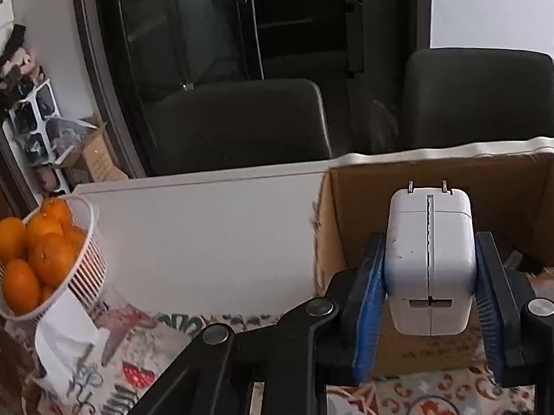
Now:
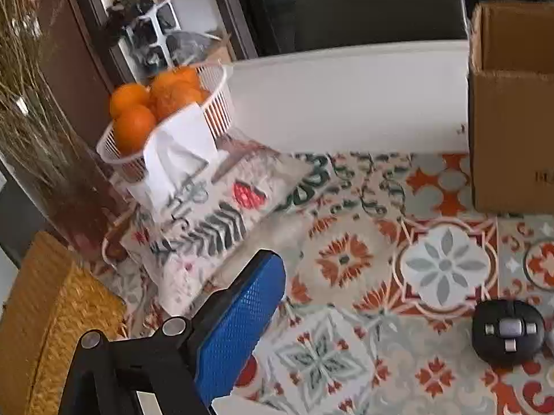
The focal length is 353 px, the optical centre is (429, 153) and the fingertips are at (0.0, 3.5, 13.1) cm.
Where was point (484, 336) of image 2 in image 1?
out of view
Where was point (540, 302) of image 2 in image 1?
out of view
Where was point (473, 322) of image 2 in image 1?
out of view
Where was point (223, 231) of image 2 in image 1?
[126, 412]
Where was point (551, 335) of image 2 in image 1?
out of view
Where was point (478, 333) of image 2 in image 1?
out of view
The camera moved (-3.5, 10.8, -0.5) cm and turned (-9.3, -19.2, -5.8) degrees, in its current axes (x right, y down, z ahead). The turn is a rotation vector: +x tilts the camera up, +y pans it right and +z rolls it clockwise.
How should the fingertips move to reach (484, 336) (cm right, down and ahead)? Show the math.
In image 1: out of view, so can't triangulate
Depth by eye ≈ 22.3 cm
Right of the camera ≈ 3.9 cm
Down from the camera ≈ 12.9 cm
From the fingertips = (right, down, depth) - fingertips = (3.9, 12.9, 22.3) - (0.0, 3.5, 13.1) = (3.9, 9.4, 9.2) cm
Would closing now pinch that exact spot? no
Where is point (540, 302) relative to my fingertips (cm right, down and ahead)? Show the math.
In image 1: out of view, so can't triangulate
Depth by eye ≈ 25.9 cm
Right of the camera ≈ 9.1 cm
Down from the camera ≈ 12.1 cm
From the fingertips = (right, down, depth) - fingertips = (9.1, 12.1, 25.9) - (0.0, 3.5, 13.1) = (9.1, 8.6, 12.8) cm
Would closing now pinch that exact spot? no
